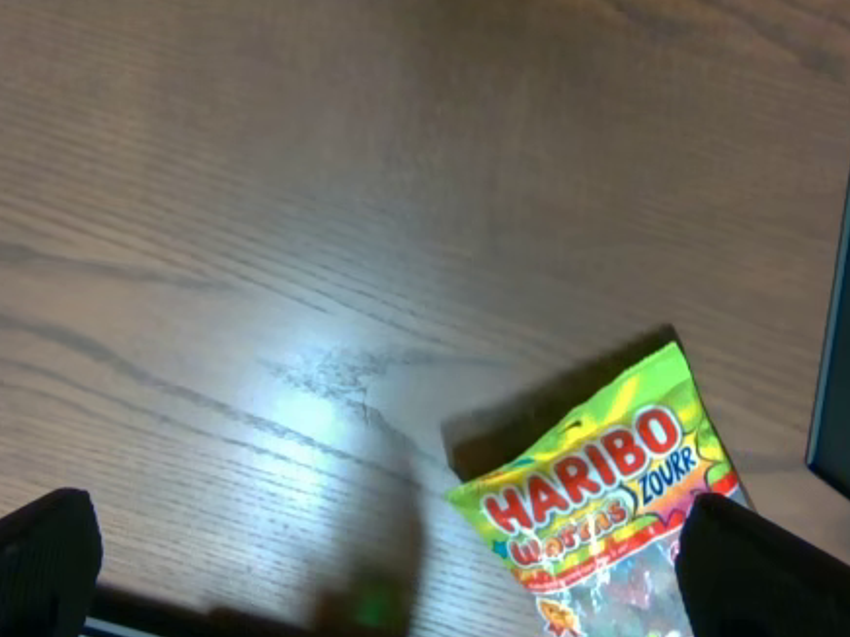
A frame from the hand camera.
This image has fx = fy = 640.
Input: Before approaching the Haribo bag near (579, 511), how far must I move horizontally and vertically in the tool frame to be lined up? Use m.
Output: right by 0.102 metres, down by 0.167 metres
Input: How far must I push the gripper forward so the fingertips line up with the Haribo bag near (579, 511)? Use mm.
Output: 173 millimetres
